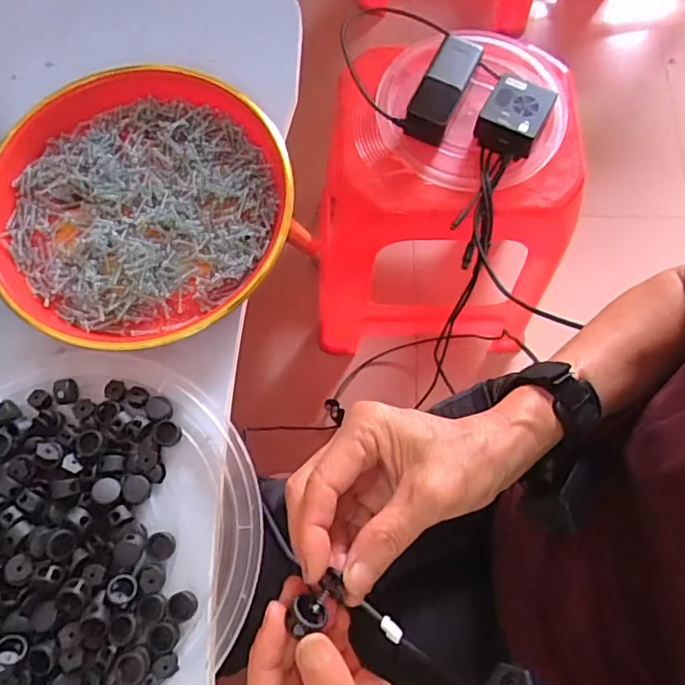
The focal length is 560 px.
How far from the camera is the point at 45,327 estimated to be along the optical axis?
0.372 metres

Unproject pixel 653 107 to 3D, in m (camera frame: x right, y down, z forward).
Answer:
(0.784, -0.593, 1.404)

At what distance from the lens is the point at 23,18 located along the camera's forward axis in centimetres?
52.9

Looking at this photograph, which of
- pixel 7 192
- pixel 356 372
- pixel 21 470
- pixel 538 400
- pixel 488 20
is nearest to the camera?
pixel 538 400

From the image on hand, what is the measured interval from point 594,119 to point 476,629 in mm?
1361

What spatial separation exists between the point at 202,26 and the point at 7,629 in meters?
0.539

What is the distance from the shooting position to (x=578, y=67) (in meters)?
1.344

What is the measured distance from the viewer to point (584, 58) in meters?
1.347

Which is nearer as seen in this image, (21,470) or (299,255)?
(21,470)

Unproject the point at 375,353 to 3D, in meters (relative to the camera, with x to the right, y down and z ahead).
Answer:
(0.064, 0.022, 1.093)

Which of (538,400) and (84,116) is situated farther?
(84,116)

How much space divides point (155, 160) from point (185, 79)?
66 millimetres

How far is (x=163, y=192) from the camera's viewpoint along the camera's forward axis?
417mm

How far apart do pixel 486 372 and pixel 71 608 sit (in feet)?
2.971

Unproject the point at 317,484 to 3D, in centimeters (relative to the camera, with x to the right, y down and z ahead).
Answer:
(-1.1, 6.5, 25.4)

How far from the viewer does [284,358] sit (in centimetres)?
113.6

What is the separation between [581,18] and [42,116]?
1479 mm

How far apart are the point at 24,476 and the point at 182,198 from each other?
8.52 inches

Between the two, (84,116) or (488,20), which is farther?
(488,20)

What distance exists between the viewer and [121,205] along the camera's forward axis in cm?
41.4

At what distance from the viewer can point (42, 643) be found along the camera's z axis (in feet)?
1.028

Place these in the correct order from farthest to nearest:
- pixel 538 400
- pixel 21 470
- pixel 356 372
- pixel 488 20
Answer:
pixel 488 20
pixel 356 372
pixel 21 470
pixel 538 400

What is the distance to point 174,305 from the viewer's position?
400 millimetres
